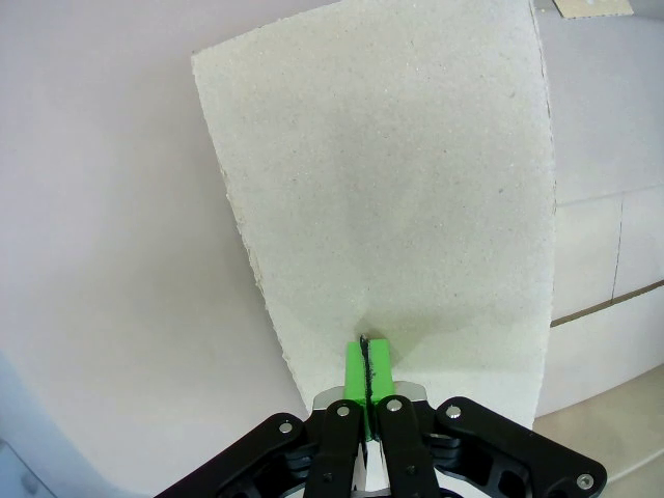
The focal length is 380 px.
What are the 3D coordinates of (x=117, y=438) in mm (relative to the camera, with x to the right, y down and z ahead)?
(-241, 209, 343)

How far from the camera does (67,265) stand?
0.808 feet

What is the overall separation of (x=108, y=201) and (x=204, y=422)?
0.706 ft

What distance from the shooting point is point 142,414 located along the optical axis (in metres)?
0.316

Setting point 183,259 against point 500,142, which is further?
point 183,259

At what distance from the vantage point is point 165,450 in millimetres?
342

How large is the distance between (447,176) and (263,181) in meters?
0.061

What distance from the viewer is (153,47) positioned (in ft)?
0.594

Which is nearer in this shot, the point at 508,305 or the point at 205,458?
the point at 508,305

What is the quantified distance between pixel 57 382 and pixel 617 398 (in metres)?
0.586

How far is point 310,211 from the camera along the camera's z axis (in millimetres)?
127

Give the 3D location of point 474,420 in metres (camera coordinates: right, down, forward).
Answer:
(0.038, 0.044, 0.089)

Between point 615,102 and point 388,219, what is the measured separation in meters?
0.200

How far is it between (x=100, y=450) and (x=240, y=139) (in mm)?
453

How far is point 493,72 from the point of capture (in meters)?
0.094

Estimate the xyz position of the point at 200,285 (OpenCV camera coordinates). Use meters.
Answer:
(-0.089, 0.022, 0.248)

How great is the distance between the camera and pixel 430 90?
10.0 cm

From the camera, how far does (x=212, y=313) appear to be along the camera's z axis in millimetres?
258

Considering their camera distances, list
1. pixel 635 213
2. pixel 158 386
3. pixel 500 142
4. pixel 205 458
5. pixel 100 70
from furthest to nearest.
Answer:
pixel 205 458, pixel 158 386, pixel 635 213, pixel 100 70, pixel 500 142

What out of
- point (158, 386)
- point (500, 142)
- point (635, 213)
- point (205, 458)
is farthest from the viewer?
point (205, 458)

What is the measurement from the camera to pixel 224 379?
0.939 feet

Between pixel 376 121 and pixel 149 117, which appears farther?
pixel 149 117

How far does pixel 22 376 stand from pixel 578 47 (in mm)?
597
